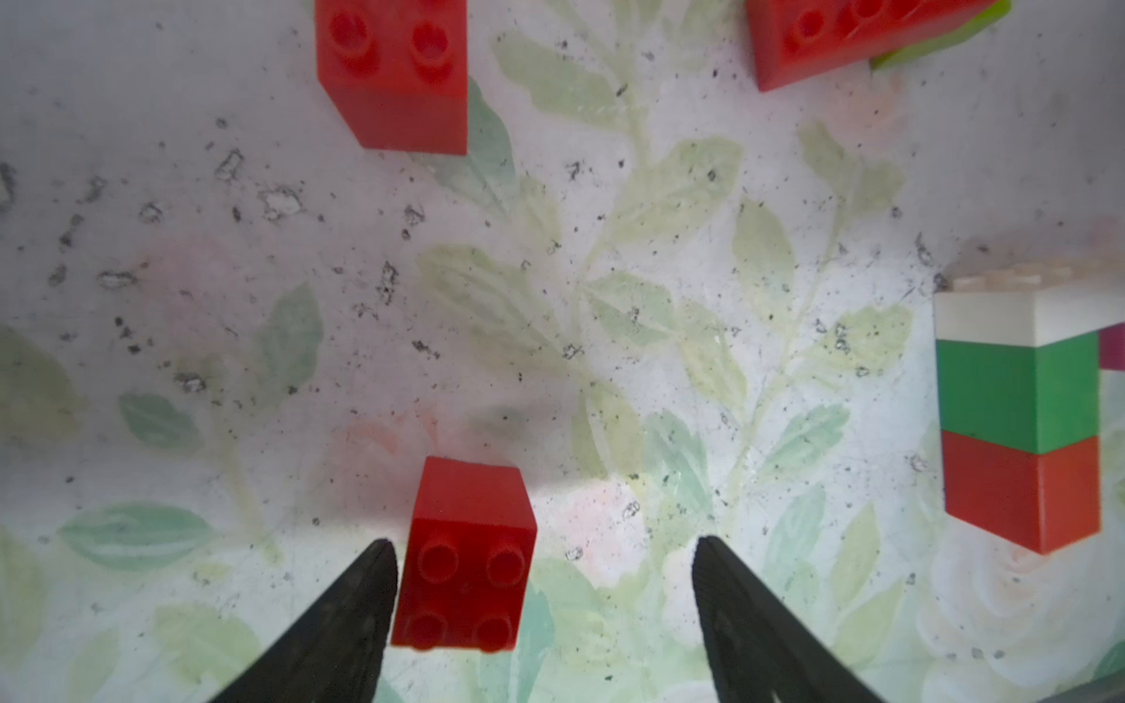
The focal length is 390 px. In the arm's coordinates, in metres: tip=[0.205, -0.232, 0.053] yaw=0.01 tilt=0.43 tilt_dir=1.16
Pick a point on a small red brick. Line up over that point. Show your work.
Small red brick: pixel (466, 559)
Where the gripper would land: (527, 482)
Offset right in the image ~ -0.020 m
Offset up in the image ~ 0.002 m
Image right, in the arm's axes = (cos(yaw), sin(yaw)) = (cos(0.01), sin(0.01)) = (1.000, 0.010)
Image up, in the arm's axes = (-sin(yaw), cos(yaw)) = (-0.010, 1.000)
Move = offset right * image right + offset up * image up = -0.020 * (1.000, 0.010) + 0.002 * (-0.010, 1.000) = (-0.020, 0.002) m
New position = tip + move = (0.205, -0.232) + (-0.020, 0.002) = (0.185, -0.230) m
Distance to move = sqrt((-0.020)**2 + 0.002**2) = 0.02010 m
Lined up to begin with (within 0.02 m)? 0.02010 >= 0.02, so no
